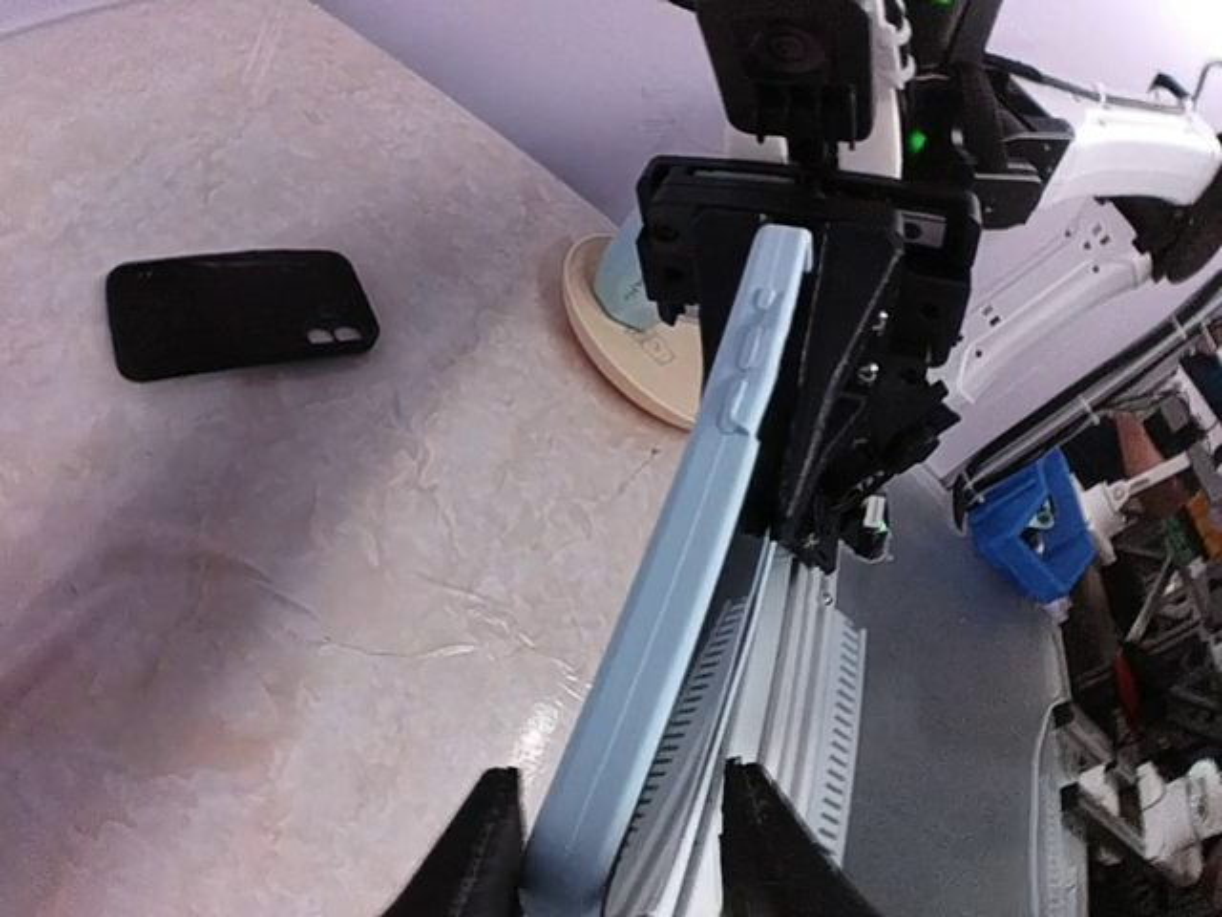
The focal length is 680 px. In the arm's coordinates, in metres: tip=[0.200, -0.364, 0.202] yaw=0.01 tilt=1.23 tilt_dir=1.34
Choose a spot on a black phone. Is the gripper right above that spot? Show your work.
Black phone: pixel (201, 314)
Where the gripper would land: (621, 793)
Gap right in the image ≈ -0.136 m
Gap up in the image ≈ 0.233 m
Image right, in the arm's axes = (cos(yaw), sin(yaw)) = (cos(0.01), sin(0.01)) = (1.000, 0.010)
Image up, in the arm's axes = (-sin(yaw), cos(yaw)) = (-0.010, 1.000)
Move = gap right × image right + gap up × image up = -0.136 × (1.000, 0.010) + 0.233 × (-0.010, 1.000) = (-0.138, 0.232) m
New position = tip + move = (0.200, -0.364) + (-0.138, 0.232) = (0.062, -0.132) m
Length of the move = √((-0.138)² + 0.232²) = 0.270 m
Lined up (within 0.02 m)? 0.270 ≥ 0.02, so no
